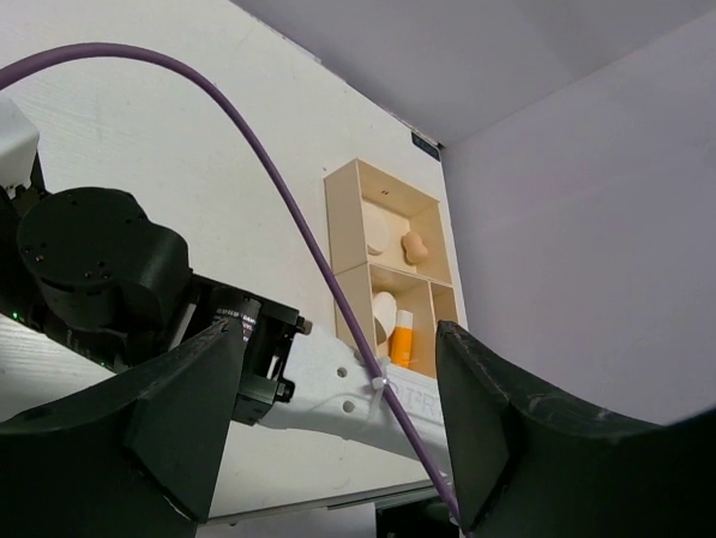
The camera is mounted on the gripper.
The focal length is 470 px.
What depth would a depth sensor at the camera report for the box located at [375, 223] in meters? Digits only.
0.798
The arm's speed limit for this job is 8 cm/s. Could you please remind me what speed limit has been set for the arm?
The arm's speed limit is 8 cm/s.
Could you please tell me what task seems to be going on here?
Possibly picking or sorting small items
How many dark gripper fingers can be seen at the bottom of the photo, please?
There are two dark gripper fingers.
distance from camera to the surface at [476, 135] in meters? Digits only.
1.109
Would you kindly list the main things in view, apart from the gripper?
Purple cable, black and white arm parts, beige compartmented box, orange cylinder with a white end, small tan lumpy object, pale surface
